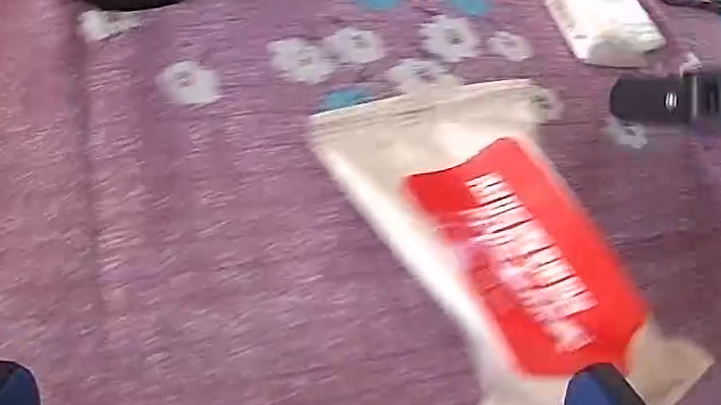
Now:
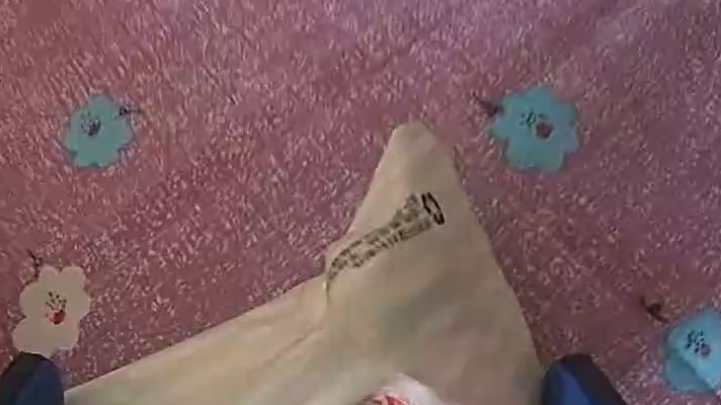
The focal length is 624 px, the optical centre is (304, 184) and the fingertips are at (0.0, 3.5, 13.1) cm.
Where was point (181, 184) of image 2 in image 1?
out of view
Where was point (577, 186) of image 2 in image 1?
out of view
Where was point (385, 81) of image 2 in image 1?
[105, 375]
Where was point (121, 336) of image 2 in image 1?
out of view
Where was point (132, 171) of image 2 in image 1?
out of view
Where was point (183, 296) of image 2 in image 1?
out of view
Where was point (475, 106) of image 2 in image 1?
out of view
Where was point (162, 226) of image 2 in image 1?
out of view
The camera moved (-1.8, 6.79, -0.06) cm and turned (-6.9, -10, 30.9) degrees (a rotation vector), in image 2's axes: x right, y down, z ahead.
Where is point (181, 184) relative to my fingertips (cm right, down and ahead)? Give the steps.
Same point in image 1: out of view, so can't triangulate
Estimated depth ≈ 15.4 cm
Right of the camera = (x − centre x) × depth ÷ focal length = (181 − 304) × 15.4 ÷ 624 = -3.0 cm
Down from the camera = (y − centre y) × depth ÷ focal length = (184 − 184) × 15.4 ÷ 624 = 0.0 cm
Offset = (right, down, depth) − fingertips = (-3.0, 0.0, 15.4) − (0.0, 3.5, 13.1) = (-3.0, -3.5, 2.3) cm
Is that point where the fingertips would close? no
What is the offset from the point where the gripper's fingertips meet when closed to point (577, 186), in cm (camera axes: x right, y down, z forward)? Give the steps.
Same point in image 1: out of view, so can't triangulate
Estimated depth ≈ 13.3 cm
Right of the camera ≈ 6.2 cm
Down from the camera ≈ 0.1 cm
Offset = (right, down, depth) − fingertips = (6.2, 0.1, 13.3) − (0.0, 3.5, 13.1) = (6.2, -3.4, 0.2) cm
Is that point where the fingertips would close? no
